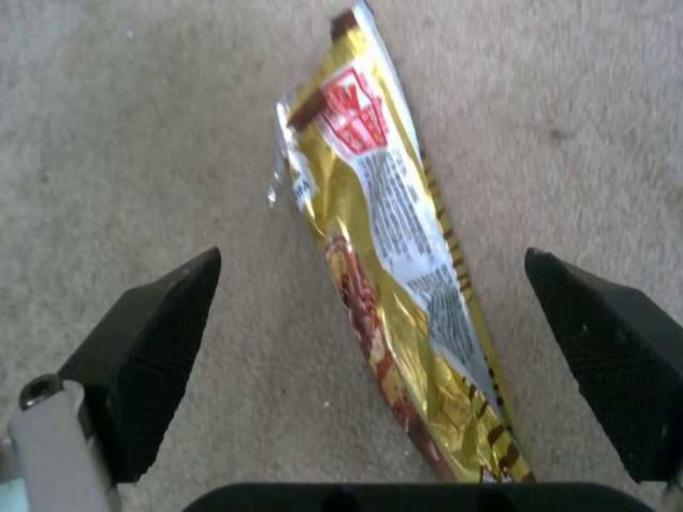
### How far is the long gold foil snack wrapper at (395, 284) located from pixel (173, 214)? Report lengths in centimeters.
12 centimeters

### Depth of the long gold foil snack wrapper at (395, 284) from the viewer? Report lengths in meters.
0.14 meters

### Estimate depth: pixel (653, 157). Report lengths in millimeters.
149 millimeters

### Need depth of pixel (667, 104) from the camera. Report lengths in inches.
6 inches

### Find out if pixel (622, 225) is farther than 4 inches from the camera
yes

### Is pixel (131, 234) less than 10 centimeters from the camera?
no

